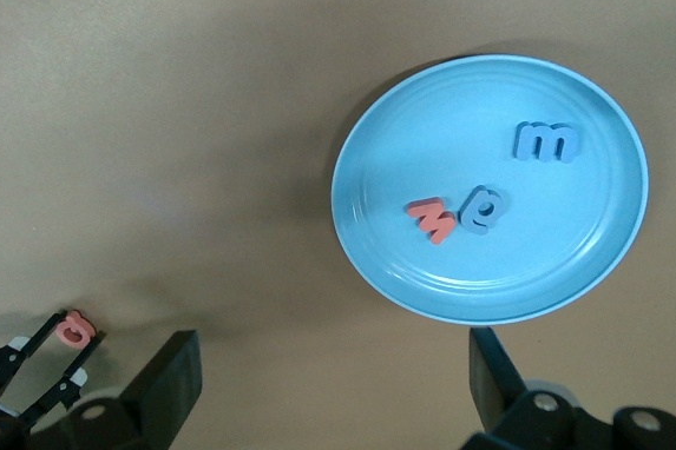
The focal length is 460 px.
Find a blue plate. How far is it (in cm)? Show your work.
Location: (511, 144)
Edge pixels: (332, 190), (647, 190)
Size in the image = 647 − 332 = 315 px
Real size ≈ 19.4 cm
Depth = focal length × real size / size in the image = 460 × 19.4 / 315 = 28.3 cm
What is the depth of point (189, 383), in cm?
14.0
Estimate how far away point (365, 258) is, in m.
0.327
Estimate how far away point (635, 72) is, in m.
0.271
